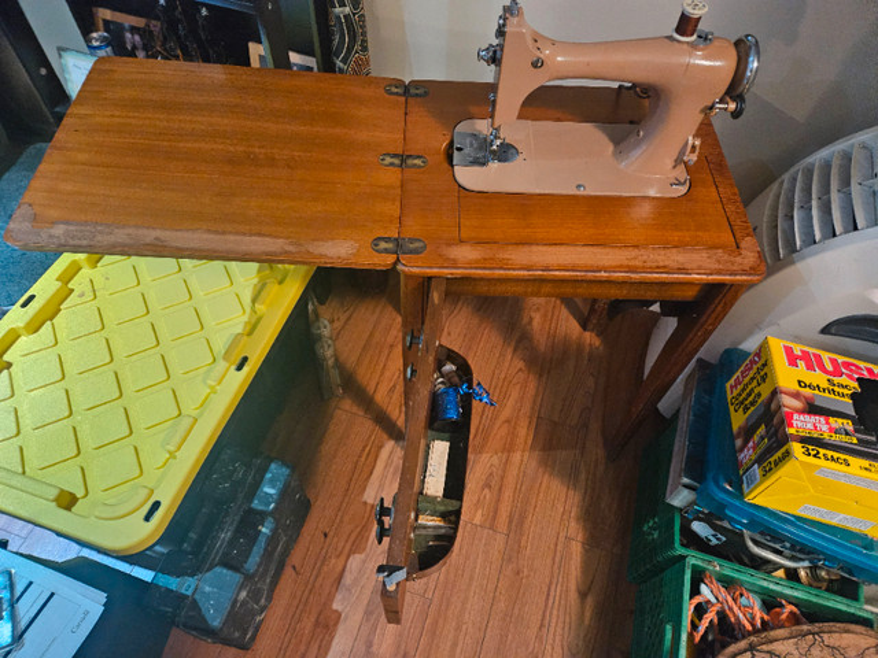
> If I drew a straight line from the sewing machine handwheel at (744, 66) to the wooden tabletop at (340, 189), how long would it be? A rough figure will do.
2 ft
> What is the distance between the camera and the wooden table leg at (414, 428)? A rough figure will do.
3 ft
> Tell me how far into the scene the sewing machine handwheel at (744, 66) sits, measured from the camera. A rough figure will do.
3 ft
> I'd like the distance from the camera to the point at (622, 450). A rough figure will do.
5 ft
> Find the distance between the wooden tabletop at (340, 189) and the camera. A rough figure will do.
4 ft
